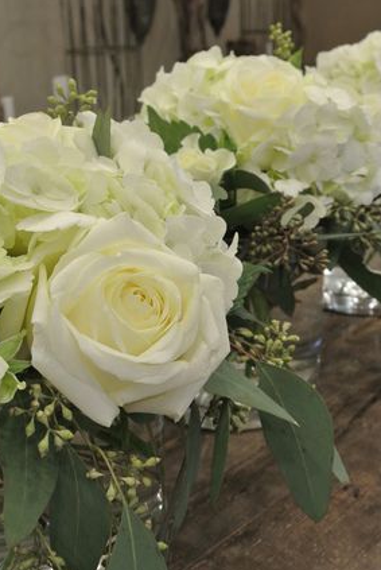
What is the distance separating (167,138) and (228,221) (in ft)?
0.32

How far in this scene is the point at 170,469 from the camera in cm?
76

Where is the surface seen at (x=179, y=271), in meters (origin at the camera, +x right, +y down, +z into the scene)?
(-0.01, -0.01, 0.44)

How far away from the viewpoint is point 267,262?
2.42ft

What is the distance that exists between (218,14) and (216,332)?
398 centimetres

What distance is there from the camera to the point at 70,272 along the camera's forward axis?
43cm

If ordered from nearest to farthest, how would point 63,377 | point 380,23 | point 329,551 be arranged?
point 63,377 → point 329,551 → point 380,23

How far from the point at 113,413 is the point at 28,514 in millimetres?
66

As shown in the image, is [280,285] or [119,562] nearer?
[119,562]

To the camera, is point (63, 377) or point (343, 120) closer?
point (63, 377)

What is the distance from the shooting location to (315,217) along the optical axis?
0.76m

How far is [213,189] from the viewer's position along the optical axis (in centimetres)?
72

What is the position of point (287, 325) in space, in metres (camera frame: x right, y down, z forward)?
(0.06, 0.03, 0.53)

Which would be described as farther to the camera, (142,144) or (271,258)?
(271,258)

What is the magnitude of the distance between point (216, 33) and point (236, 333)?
12.6 ft

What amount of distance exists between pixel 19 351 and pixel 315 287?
501 millimetres

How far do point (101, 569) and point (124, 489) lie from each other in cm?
5

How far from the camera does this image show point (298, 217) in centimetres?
75

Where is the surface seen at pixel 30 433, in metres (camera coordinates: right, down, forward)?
(-0.08, 0.07, 0.43)

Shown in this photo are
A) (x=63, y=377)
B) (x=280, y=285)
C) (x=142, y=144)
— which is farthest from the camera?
(x=280, y=285)

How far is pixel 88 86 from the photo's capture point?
373 cm

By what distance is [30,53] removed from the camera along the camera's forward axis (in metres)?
3.53

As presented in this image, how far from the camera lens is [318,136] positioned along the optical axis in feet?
2.52
